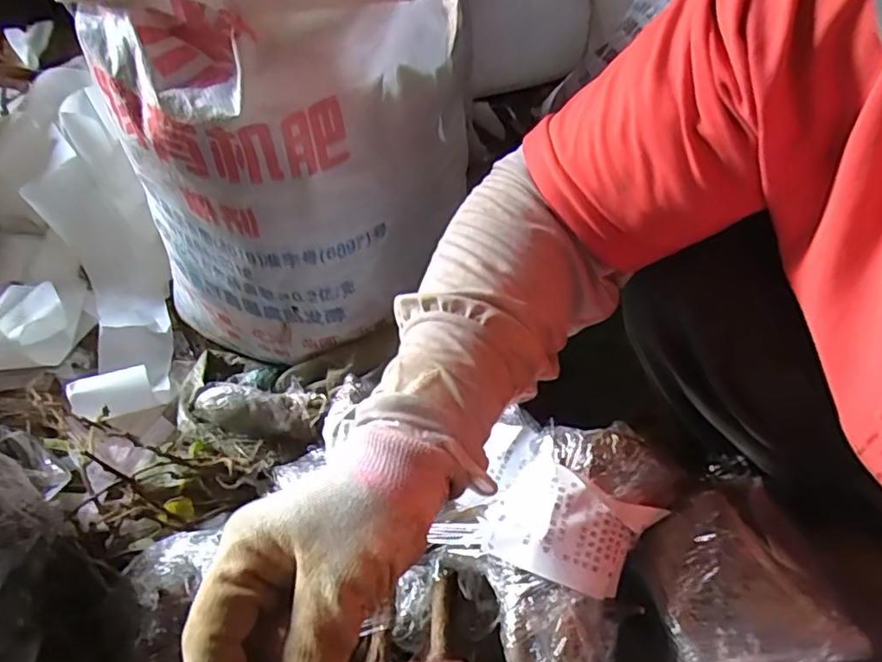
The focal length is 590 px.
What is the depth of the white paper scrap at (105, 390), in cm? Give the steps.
Opposite edges: (70, 406), (152, 385)
Actual size ≈ 9.2 cm
Size in the image = √((152 − 70)² + (406 − 385)²) = 85 px
Distance = focal length × actual size / size in the image = 590 × 9.2 / 85 = 63.9 cm
